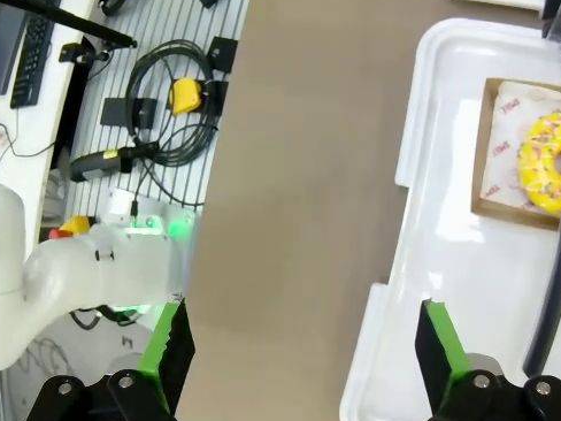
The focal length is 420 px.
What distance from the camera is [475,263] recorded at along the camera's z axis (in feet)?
1.23

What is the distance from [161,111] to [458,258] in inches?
23.59

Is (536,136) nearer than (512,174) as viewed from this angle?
Yes

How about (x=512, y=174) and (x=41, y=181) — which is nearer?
(x=512, y=174)

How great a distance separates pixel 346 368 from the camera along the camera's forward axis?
0.44 m

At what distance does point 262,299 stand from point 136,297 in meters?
0.28

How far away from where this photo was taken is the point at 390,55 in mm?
426

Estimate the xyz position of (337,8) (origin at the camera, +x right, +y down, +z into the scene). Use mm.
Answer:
(67, -240, 454)

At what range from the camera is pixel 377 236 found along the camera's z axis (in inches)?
16.92

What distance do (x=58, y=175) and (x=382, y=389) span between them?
2.828 ft

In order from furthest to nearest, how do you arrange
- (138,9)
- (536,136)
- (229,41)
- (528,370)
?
(138,9), (229,41), (536,136), (528,370)

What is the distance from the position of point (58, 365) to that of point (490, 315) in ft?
7.89

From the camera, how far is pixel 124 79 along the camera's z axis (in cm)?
81.1

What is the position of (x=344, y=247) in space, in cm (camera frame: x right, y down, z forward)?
(6.9, 4.1, 44.7)

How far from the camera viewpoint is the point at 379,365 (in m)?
0.41

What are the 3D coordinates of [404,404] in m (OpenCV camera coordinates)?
(0.132, 0.209, 0.403)

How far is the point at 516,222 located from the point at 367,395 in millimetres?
237

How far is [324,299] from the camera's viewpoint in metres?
0.46

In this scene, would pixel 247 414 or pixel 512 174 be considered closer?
pixel 512 174

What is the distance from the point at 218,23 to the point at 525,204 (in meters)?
0.61

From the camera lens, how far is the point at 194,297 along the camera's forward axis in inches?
21.08

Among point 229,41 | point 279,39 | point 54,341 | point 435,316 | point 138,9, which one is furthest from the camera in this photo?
point 54,341

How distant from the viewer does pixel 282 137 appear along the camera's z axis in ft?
1.59
